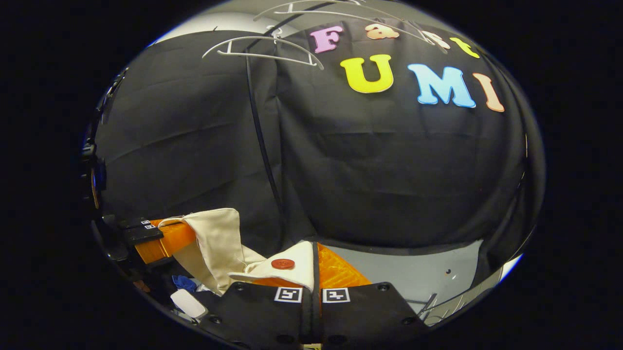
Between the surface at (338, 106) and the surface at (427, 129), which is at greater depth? the surface at (338, 106)
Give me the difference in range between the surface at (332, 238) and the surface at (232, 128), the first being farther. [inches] 11.8 in
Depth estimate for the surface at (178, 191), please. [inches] 22.3 in
